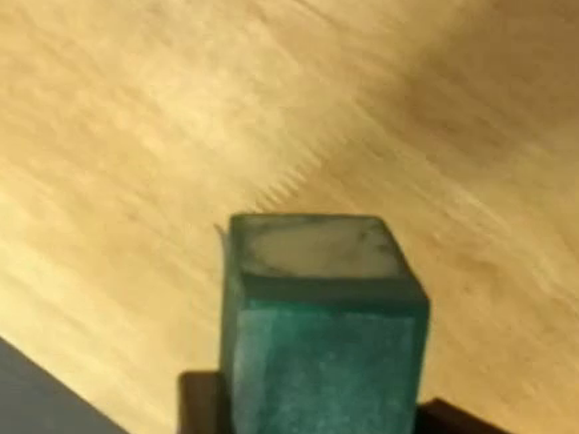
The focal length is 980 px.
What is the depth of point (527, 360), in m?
0.276
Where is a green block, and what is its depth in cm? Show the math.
Position in the image: (324, 306)
Edges: (222, 369), (419, 374)
Apparent size = √((419 - 222)² + (374 - 369)²) = 197 px
Actual size ≈ 3.0 cm
Depth = focal length · actual size / apparent size = 980 · 3.0 / 197 = 14.9 cm
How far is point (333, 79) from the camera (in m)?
0.242
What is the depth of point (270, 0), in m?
0.234
